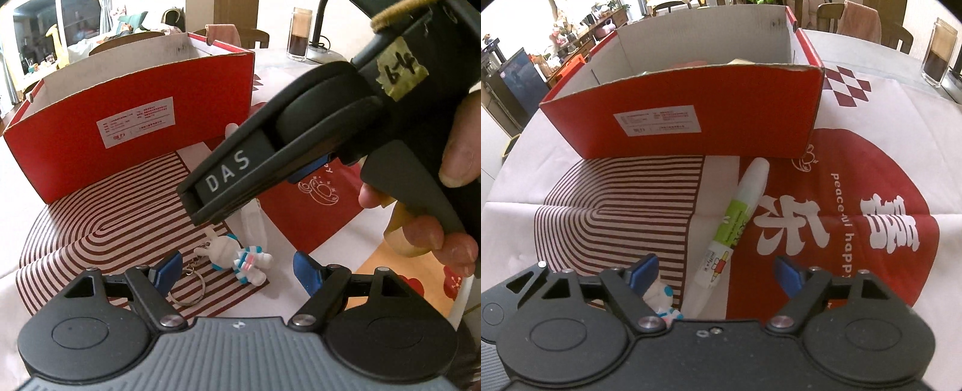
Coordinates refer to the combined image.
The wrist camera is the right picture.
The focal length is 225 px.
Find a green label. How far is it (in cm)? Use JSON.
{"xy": [739, 216], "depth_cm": 16.6}
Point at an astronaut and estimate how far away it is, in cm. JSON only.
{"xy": [662, 297], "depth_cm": 15.7}
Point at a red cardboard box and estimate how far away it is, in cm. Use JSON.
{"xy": [691, 120], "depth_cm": 18.4}
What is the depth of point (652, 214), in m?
0.207
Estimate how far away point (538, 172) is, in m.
0.275
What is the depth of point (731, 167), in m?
0.220
